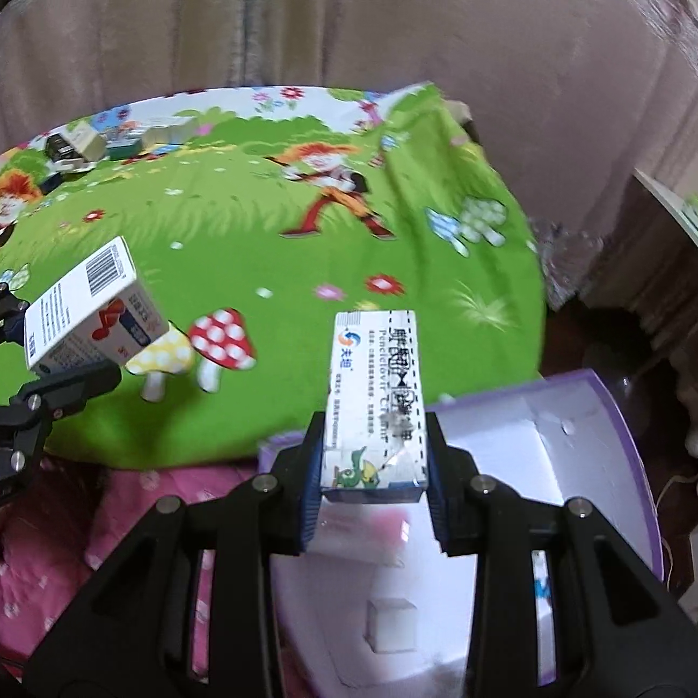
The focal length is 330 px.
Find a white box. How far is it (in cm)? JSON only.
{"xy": [375, 449], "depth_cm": 9.8}
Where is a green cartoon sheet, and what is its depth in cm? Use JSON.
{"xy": [306, 204], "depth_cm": 35.2}
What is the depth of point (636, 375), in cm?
93.7
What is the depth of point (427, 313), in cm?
28.4
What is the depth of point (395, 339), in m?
0.124
